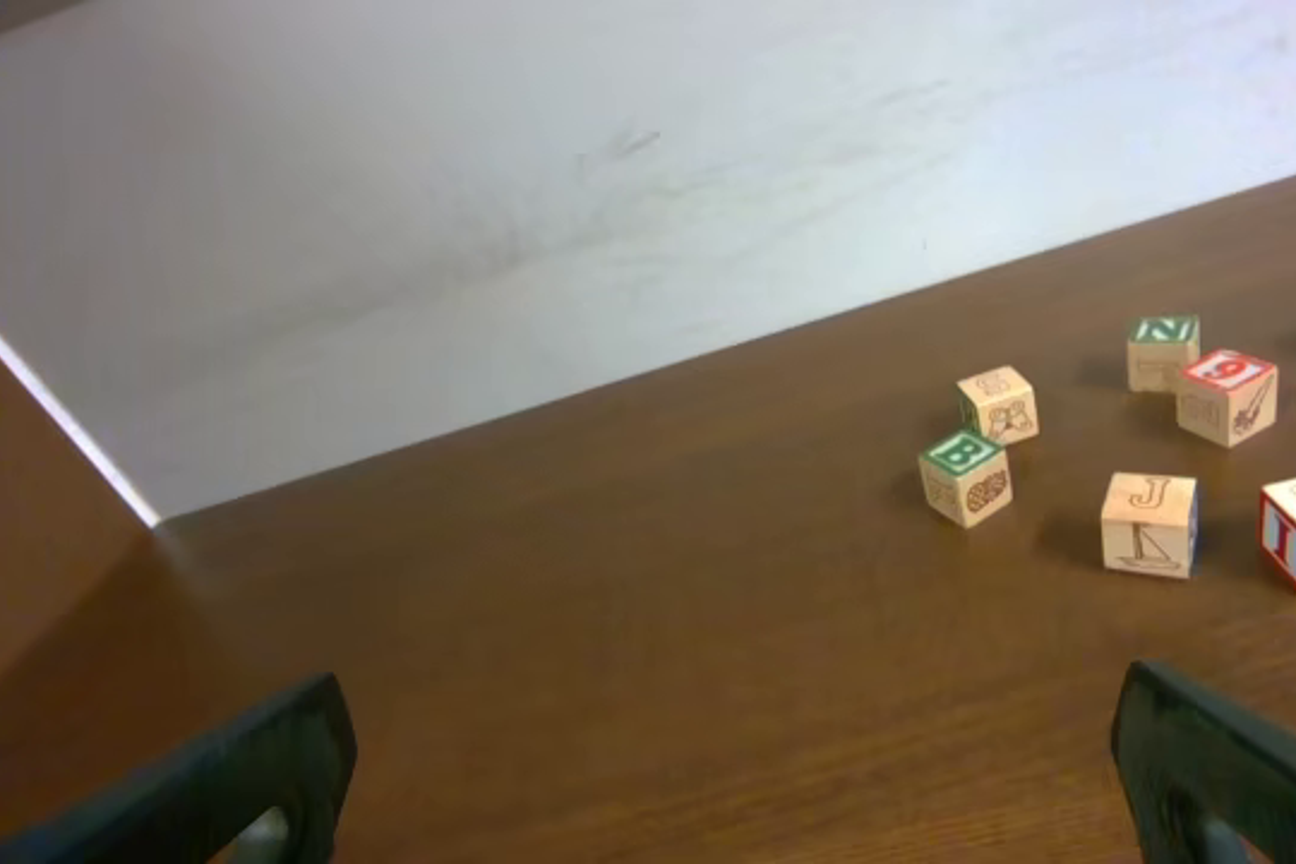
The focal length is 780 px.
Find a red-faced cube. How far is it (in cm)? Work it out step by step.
Pixel: (1225, 394)
Opposite edges: (1227, 351), (1227, 445)
Apparent size = 445 − 351 = 94 px
Actual size ≈ 4.5 cm
Depth = focal length × actual size ÷ apparent size = 780 × 4.5 ÷ 94 = 37.3 cm
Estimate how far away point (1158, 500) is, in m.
0.302
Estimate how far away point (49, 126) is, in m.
0.533
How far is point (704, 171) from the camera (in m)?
0.567
